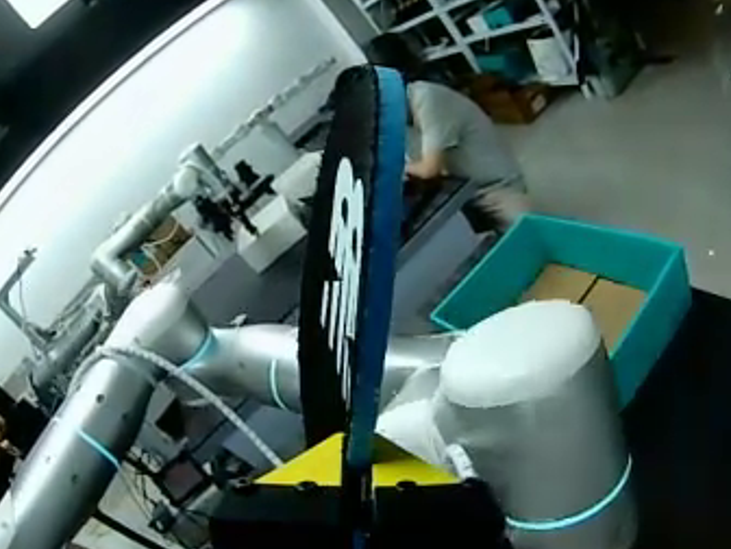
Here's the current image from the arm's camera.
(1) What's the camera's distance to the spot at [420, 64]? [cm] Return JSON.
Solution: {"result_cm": 447}
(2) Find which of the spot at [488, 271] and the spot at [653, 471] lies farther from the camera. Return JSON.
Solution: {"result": "spot at [488, 271]"}
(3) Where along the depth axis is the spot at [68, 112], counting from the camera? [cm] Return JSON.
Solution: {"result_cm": 367}
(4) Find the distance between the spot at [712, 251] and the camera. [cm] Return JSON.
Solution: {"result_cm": 150}
